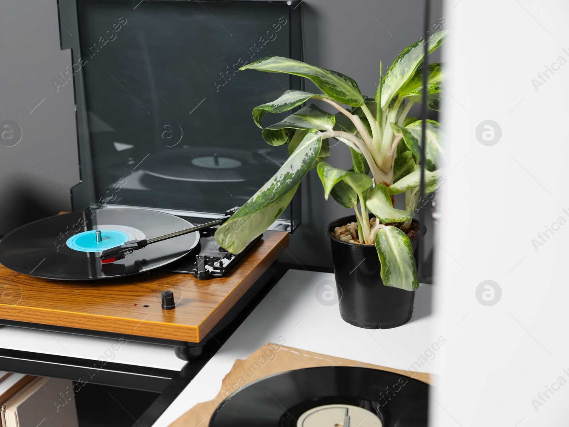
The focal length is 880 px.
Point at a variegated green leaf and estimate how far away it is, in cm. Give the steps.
Position in the image: (314, 74)
Edge pixels: (245, 65), (361, 95)
Apparent size = √((361 - 245)² + (95 - 65)²) = 120 px
Actual size ≈ 16.4 cm
Distance = focal length × actual size / apparent size = 880 × 16.4 / 120 = 120.3 cm
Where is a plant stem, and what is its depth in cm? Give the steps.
Position in the image: (365, 152)
Edge pixels: (327, 131), (391, 182)
Apparent size = √((391 - 327)² + (182 - 131)²) = 82 px
Actual size ≈ 11.2 cm
Distance = focal length × actual size / apparent size = 880 × 11.2 / 82 = 120.2 cm
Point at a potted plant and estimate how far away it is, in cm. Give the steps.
Position in the image: (361, 185)
Edge pixels: (349, 77), (359, 326)
Apparent size = √((359 - 349)² + (326 - 77)²) = 249 px
Actual size ≈ 34.3 cm
Distance = focal length × actual size / apparent size = 880 × 34.3 / 249 = 121.2 cm
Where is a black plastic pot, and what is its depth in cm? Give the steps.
Position in the image: (367, 284)
Edge pixels: (331, 223), (391, 326)
Apparent size = √((391 - 331)² + (326 - 223)²) = 119 px
Actual size ≈ 17.0 cm
Distance = focal length × actual size / apparent size = 880 × 17.0 / 119 = 125.7 cm
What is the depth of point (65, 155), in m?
1.719
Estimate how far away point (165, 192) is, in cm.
162.5
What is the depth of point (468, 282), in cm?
66.1
